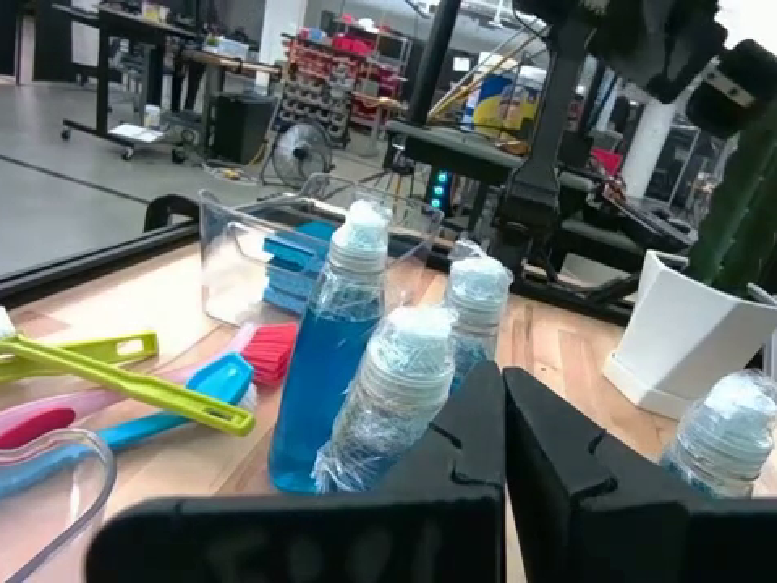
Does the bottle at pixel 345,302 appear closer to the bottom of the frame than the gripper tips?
No.
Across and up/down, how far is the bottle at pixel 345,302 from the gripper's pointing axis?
Left: 7.3 centimetres / down: 4.5 centimetres.
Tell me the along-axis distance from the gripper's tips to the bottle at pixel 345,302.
Roughly 17.0 centimetres.
